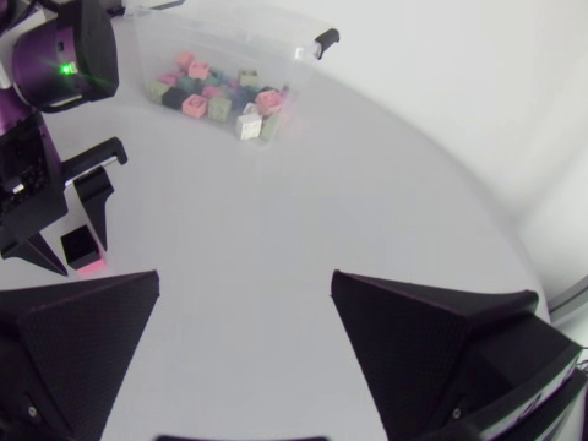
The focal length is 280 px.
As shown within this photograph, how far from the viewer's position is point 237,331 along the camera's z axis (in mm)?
252

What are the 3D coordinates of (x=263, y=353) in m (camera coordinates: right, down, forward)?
(-0.025, 0.129, 0.248)

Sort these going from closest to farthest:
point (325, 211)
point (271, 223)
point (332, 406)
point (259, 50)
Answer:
point (332, 406)
point (259, 50)
point (271, 223)
point (325, 211)

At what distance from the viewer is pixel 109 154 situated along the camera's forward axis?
0.619ft

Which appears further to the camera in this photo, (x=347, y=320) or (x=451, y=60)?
(x=451, y=60)

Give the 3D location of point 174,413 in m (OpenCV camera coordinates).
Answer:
(-0.097, 0.176, 0.189)

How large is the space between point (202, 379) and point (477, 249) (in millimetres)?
483

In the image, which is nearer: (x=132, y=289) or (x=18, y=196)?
(x=132, y=289)

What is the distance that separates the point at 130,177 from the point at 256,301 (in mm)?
222

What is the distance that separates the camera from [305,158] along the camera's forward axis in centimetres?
42.1

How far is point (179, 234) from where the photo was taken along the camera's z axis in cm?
28.9

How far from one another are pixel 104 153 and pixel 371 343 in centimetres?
22.8

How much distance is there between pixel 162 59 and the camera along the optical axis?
0.319m

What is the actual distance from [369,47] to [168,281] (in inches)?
24.72

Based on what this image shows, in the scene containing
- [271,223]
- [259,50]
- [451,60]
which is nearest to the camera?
[259,50]

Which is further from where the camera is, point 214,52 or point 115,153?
point 214,52

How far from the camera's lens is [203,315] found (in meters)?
0.250

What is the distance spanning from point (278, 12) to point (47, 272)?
49.2cm

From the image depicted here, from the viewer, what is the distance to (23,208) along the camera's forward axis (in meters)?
0.104

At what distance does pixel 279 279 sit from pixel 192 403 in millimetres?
158

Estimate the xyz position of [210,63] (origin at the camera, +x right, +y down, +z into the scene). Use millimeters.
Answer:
(-101, -201, 303)

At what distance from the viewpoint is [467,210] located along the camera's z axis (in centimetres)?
49.2

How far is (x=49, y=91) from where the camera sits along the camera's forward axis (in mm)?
99
